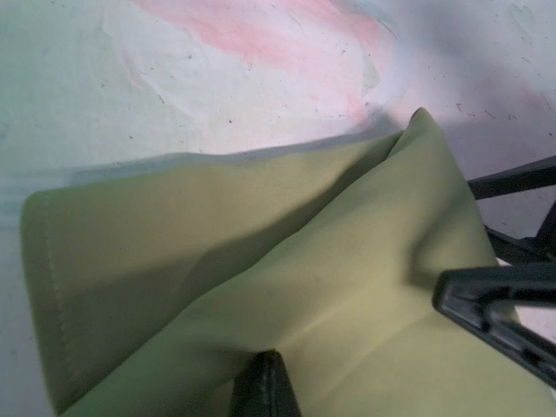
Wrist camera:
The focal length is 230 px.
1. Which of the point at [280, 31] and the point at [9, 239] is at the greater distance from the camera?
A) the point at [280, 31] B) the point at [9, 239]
A)
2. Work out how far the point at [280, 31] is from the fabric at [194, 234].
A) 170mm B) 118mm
B)
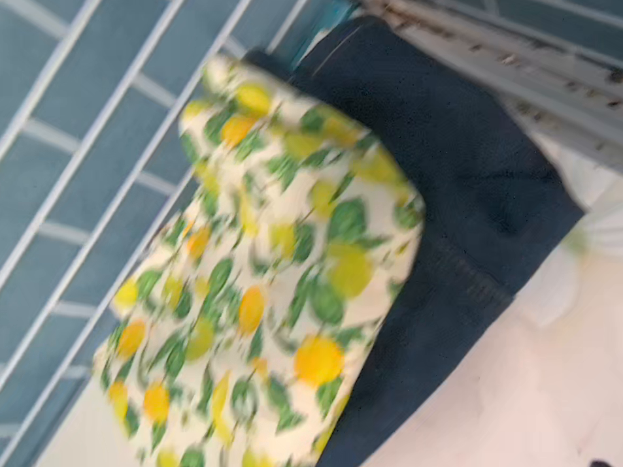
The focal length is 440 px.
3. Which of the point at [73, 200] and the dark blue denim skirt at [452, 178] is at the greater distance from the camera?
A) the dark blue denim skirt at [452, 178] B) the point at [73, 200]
B)
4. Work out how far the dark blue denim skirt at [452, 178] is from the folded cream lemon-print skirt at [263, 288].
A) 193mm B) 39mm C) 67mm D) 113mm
D)
